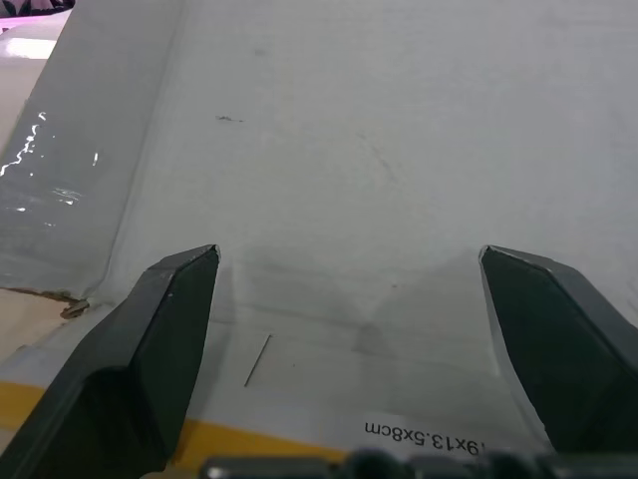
From where the camera is, is the spot at column 503, row 31 the more distant one compared to the spot at column 538, row 393? (Y/N)
Answer:
Y
Tell me the distance from the camera to the point at pixel column 329, row 150.
Answer:
0.131 metres
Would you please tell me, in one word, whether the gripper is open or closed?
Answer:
Open
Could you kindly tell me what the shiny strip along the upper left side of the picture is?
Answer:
Clear, glossy tape
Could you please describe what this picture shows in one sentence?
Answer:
A gripper's two dark fingers are spread over a scuffed, pale grey surface with a strip of clear, shiny tape on the left, a yellow-orange band near the bottom and some upside-down printed text.
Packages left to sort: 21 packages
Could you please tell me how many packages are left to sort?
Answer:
21 packages
